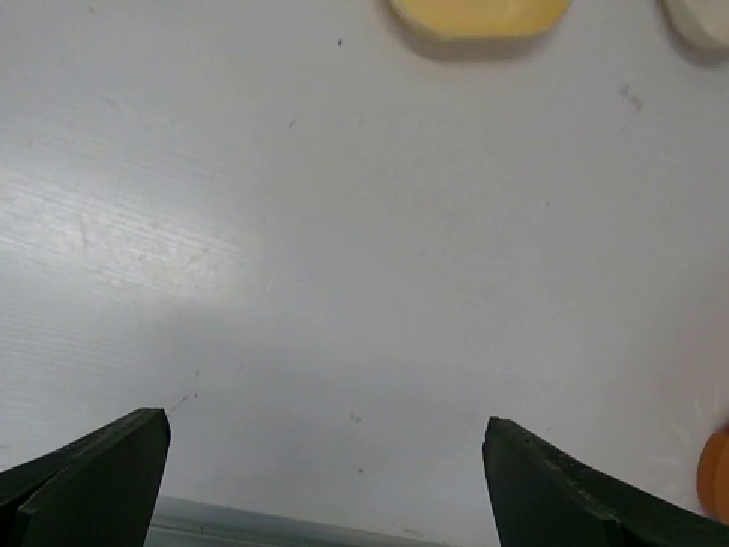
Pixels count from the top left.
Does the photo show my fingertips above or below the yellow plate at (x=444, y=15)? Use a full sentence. In the photo, the fingertips are below the yellow plate at (x=444, y=15).
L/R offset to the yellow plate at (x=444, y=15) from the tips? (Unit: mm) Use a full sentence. I need to move sideways to line up with the yellow plate at (x=444, y=15), and the move is 72 mm right.
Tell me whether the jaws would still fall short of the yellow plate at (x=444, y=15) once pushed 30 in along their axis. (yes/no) no
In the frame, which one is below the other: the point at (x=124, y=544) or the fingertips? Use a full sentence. In the frame, the point at (x=124, y=544) is below the fingertips.
